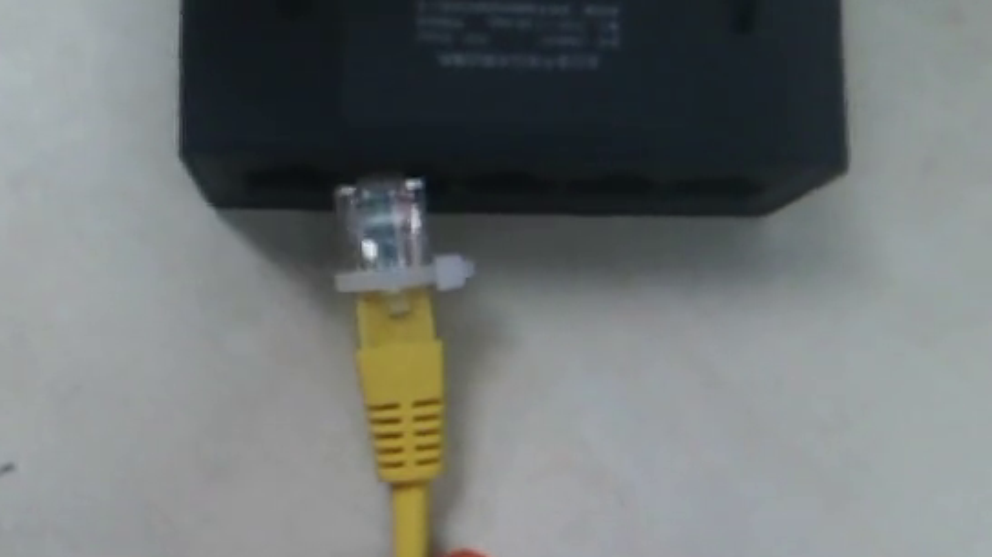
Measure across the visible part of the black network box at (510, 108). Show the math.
Physical size ≈ 8.0 cm
Endpoints: (179, 108), (846, 108)
Size in pixels = 846 - 179 = 667 px
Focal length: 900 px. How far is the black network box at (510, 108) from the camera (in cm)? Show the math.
Depth = focal length × physical size / size in pixels = 900 × 8.0 / 667 = 10.8 cm
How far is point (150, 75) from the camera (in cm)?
13.0
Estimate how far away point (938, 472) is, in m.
0.133
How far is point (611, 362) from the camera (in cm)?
13.1
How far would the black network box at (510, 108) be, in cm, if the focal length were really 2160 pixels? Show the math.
Depth = focal length × physical size / size in pixels = 2160 × 8.0 / 667 = 25.9 cm
